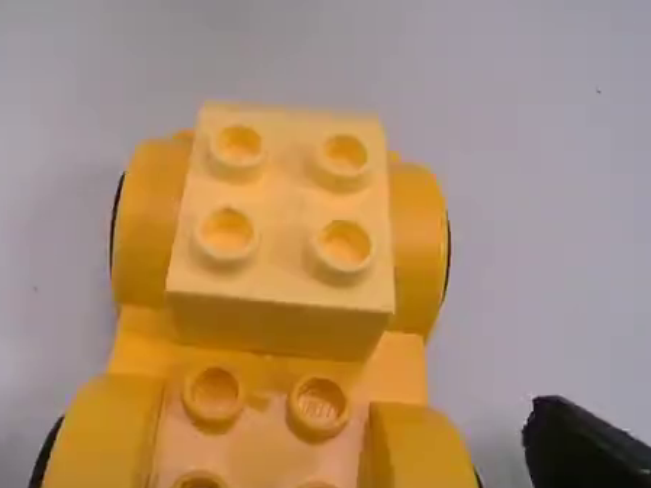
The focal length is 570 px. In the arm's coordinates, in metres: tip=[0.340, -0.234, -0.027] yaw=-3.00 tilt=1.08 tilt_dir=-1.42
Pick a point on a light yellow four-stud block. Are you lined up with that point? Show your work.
Light yellow four-stud block: pixel (283, 222)
Going straight down, the gripper lands at: (254, 430)
Error right in the image ≈ 0.006 m
Error up in the image ≈ 0.024 m
Image right, in the arm's axes = (cos(yaw), sin(yaw)) = (cos(-3.00), sin(-3.00)) = (-0.990, -0.141)
Image up, in the arm's axes = (-sin(yaw), cos(yaw)) = (0.141, -0.990)
Move = error right × image right + error up × image up = 0.006 × (-0.990, -0.141) + 0.024 × (0.141, -0.990) = (-0.003, -0.025) m
Goal = tip + move = (0.340, -0.234) + (-0.003, -0.025) = (0.337, -0.259) m
Length of the move = √((-0.003)² + (-0.025)²) = 0.025 m
Lined up (within 0.02 m)? 0.025 ≥ 0.02, so no
